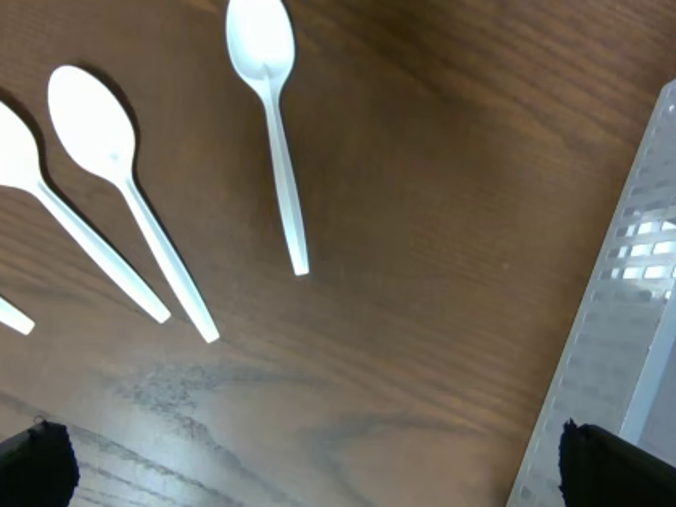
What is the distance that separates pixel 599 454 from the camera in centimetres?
8.4

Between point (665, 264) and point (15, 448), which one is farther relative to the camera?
point (665, 264)

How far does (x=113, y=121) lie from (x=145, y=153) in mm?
24

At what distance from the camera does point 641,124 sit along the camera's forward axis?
0.34 metres

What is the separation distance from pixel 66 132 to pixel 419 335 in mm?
230

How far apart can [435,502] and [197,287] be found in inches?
7.44

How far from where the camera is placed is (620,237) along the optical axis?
316mm

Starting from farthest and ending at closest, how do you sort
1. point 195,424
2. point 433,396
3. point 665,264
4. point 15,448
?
1. point 433,396
2. point 195,424
3. point 665,264
4. point 15,448

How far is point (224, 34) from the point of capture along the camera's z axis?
303 mm

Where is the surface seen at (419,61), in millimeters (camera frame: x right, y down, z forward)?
(48, -115, 319)

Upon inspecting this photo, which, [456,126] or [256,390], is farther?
[456,126]

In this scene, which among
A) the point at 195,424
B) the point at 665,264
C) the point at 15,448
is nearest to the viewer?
the point at 15,448

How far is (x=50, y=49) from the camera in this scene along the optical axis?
28.7cm

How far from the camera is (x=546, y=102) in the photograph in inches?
13.03

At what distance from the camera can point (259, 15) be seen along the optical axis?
295 millimetres

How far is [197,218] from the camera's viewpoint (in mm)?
295

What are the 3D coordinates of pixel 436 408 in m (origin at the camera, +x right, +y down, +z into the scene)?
(0.058, 0.092, 0.311)

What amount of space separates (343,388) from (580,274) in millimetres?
162

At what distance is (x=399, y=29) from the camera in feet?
1.04

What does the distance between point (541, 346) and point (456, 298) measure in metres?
0.06

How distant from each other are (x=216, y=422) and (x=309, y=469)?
2.38 inches

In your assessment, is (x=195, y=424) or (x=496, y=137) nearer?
(x=195, y=424)

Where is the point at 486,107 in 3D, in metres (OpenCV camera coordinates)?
(0.090, -0.089, 0.325)
